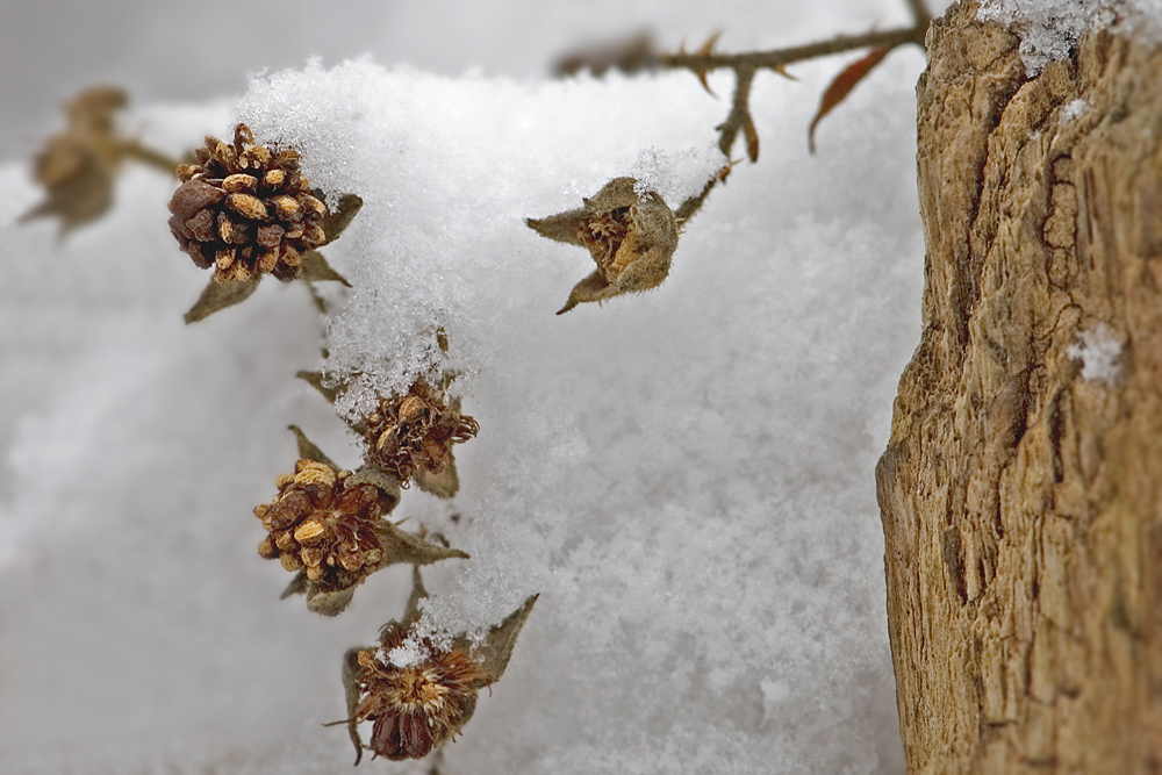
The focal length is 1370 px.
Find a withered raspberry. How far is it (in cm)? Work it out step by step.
Location: (245, 209)
Edge pixels: (178, 166), (309, 249)
Size in the image = √((309 - 178)² + (249 - 166)²) = 155 px
Actual size ≈ 1.2 cm
Distance = focal length · actual size / size in the image = 1370 · 1.2 / 155 = 10.6 cm
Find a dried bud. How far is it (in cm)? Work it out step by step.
Location: (338, 531)
Edge pixels: (255, 510), (466, 557)
Size in the image = √((466 - 255)² + (557 - 510)²) = 216 px
Actual size ≈ 1.7 cm
Distance = focal length · actual size / size in the image = 1370 · 1.7 / 216 = 10.8 cm
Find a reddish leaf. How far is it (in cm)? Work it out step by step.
Location: (845, 86)
Edge pixels: (807, 140), (883, 47)
Size in the image = √((883 - 807)² + (140 - 47)²) = 120 px
Actual size ≈ 1.1 cm
Distance = focal length · actual size / size in the image = 1370 · 1.1 / 120 = 12.6 cm
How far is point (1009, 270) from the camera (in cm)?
10.0
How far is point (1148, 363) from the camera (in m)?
0.090
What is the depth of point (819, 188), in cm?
12.4
